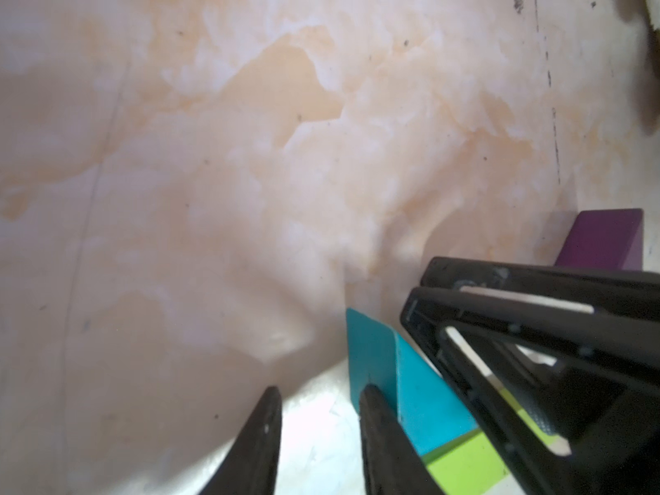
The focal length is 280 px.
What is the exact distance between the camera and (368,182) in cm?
11.1

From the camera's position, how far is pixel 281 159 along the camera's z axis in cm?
9.4

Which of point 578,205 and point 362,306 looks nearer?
point 362,306

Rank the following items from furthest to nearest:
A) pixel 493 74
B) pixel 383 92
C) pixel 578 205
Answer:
pixel 578 205 > pixel 493 74 > pixel 383 92

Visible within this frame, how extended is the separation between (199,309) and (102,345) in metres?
0.03

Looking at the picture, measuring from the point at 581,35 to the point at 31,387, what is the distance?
0.982ft

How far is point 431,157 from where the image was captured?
0.13m

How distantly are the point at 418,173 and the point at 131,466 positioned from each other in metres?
0.14

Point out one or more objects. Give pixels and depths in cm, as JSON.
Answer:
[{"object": "purple wedge", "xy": [604, 239], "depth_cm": 16.8}]

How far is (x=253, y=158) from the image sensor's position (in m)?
0.09

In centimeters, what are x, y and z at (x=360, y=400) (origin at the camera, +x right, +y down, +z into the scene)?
(1.0, 4.9, 9.7)

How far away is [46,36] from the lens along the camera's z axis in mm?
65

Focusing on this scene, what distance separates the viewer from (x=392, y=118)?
4.53 inches

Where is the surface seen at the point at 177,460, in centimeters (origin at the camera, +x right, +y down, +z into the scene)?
(-4.7, 6.2, 8.5)

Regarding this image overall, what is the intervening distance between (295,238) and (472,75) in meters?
0.12

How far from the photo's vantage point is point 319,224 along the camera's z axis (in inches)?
4.03

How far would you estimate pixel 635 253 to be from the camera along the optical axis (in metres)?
0.16

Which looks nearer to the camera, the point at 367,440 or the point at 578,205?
the point at 367,440
